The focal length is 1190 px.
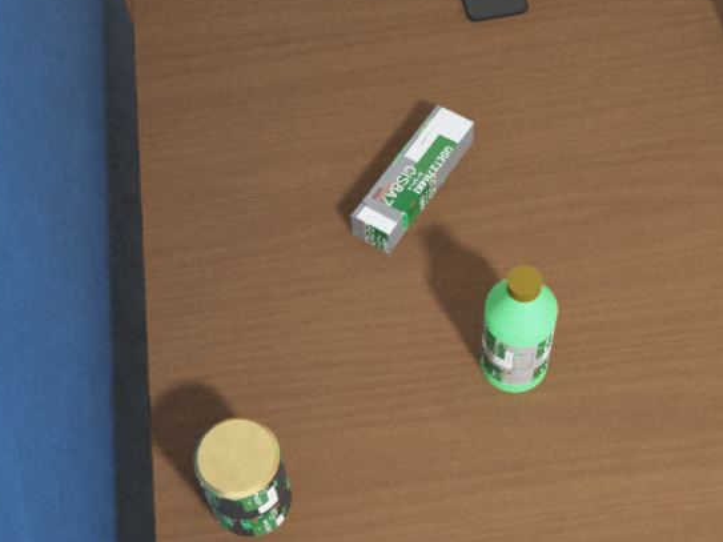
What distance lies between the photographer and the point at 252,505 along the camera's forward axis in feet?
3.323

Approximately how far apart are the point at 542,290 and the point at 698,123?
14.52 inches

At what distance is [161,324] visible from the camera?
3.943 feet

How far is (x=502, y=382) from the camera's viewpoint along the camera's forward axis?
3.721 feet

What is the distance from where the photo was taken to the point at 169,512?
1101 mm

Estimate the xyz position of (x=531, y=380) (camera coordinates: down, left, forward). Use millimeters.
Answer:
(103, -161, 1129)

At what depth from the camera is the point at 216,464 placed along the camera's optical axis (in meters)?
1.005

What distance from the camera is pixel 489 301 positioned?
106.5cm

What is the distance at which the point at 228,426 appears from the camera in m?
1.022

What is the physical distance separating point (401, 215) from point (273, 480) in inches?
13.02

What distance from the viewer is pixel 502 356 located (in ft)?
3.571

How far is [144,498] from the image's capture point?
139.5 centimetres

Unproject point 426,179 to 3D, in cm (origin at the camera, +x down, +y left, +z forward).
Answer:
(-9.5, -6.8, 123.0)

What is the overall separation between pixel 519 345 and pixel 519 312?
38mm

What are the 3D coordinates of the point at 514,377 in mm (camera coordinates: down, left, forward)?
(100, -143, 1118)
